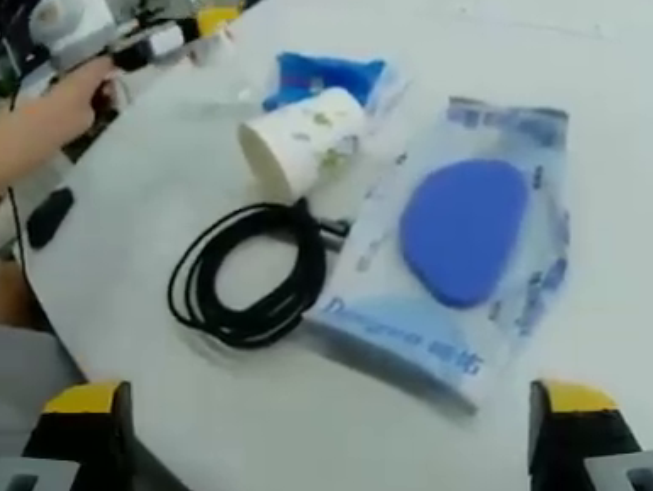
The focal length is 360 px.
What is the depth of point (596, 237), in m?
0.181
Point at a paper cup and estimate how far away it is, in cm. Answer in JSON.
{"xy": [295, 146], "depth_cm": 23.1}
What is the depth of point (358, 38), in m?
0.430
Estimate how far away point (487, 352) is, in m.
0.156
